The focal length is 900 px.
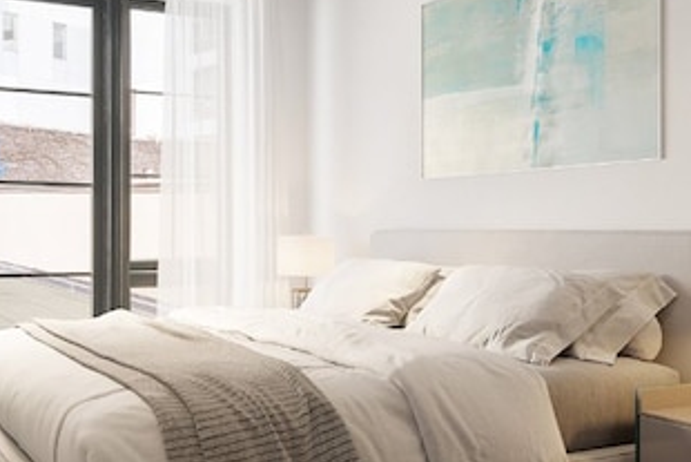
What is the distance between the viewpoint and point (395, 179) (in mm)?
4833

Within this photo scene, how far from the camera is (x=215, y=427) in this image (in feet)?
7.09

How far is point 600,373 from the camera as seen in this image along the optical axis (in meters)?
2.99

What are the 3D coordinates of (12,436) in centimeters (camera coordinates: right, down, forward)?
(-104, 64, 271)

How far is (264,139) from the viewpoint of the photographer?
5391 mm

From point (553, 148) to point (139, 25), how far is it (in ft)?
9.11

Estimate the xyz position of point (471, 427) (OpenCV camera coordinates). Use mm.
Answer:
(342, 542, 2529)

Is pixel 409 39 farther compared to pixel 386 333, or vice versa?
pixel 409 39

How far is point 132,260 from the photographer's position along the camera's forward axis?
17.5 feet

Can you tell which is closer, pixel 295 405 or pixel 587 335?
pixel 295 405

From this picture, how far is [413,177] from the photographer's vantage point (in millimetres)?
4701

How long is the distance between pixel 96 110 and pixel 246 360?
3.14m

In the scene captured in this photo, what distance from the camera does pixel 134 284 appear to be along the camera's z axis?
5.36m

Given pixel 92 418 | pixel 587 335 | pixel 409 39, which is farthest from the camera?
pixel 409 39

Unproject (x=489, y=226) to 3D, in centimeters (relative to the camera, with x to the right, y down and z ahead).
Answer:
(65, -2, 419)

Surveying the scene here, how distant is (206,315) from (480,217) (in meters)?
1.35

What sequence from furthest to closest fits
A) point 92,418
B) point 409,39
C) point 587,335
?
point 409,39, point 587,335, point 92,418

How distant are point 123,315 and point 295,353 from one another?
100 centimetres

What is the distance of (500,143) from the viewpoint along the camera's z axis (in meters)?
4.11

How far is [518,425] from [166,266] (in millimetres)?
2948

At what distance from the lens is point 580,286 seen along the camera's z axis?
10.6 ft

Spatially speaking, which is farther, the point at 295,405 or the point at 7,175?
the point at 7,175

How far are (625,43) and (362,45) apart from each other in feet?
6.12
